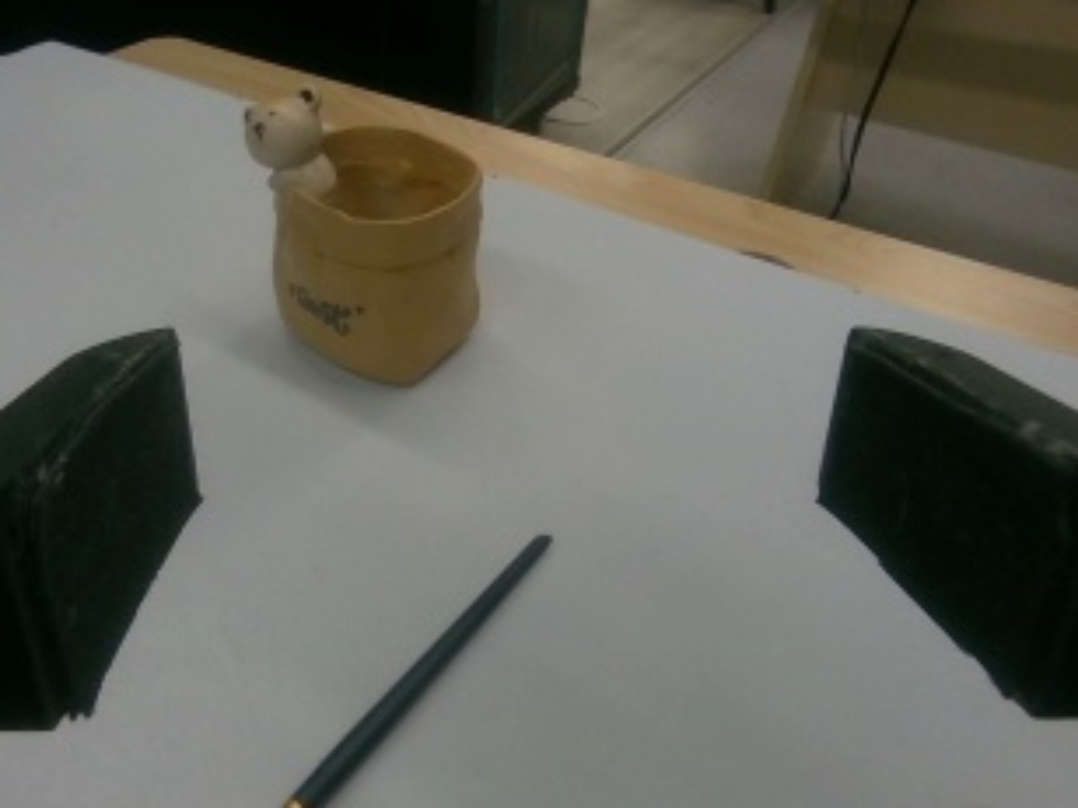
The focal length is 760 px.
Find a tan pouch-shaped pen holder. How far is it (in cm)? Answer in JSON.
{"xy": [376, 243], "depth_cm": 26.0}
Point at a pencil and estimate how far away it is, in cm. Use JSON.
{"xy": [337, 764], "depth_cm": 19.6}
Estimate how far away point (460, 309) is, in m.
0.303
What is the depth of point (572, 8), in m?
1.953
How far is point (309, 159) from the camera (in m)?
0.269
